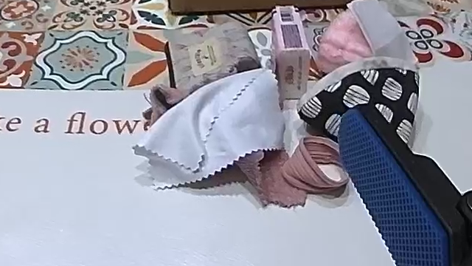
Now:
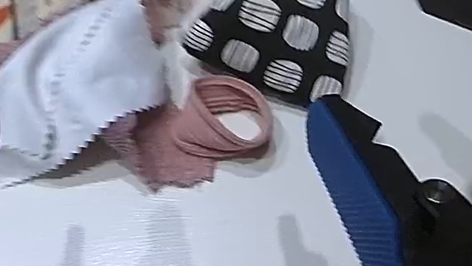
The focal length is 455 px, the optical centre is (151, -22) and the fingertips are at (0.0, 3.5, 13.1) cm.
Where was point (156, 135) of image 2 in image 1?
[271, 169]
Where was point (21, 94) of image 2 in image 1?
[188, 126]
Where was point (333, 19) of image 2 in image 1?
[404, 110]
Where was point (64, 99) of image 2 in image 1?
[216, 134]
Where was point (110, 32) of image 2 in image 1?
[252, 95]
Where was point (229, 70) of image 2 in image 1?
[328, 134]
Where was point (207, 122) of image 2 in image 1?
[309, 166]
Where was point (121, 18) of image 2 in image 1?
[261, 86]
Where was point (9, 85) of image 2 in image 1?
[179, 119]
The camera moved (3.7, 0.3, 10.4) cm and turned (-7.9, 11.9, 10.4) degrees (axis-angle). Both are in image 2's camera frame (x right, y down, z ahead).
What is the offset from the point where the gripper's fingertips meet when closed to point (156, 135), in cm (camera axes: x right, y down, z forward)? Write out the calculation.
Match in image 1: (271, 169)
Lens distortion: too large to triangulate
Estimated depth ≈ 21.0 cm
Right of the camera ≈ 0.2 cm
Down from the camera ≈ 7.6 cm
Offset = (right, down, depth) - fingertips = (0.2, 7.6, 21.0) - (0.0, 3.5, 13.1) = (0.2, 4.1, 7.9) cm
If I closed now, would that point be between the fingertips? no
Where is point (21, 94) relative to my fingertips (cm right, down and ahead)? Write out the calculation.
Match in image 1: (188, 126)
Lens distortion: too large to triangulate
Estimated depth ≈ 20.1 cm
Right of the camera ≈ -6.1 cm
Down from the camera ≈ 5.4 cm
Offset = (right, down, depth) - fingertips = (-6.1, 5.4, 20.1) - (0.0, 3.5, 13.1) = (-6.1, 1.9, 7.0) cm
If I closed now, would that point be between the fingertips? no
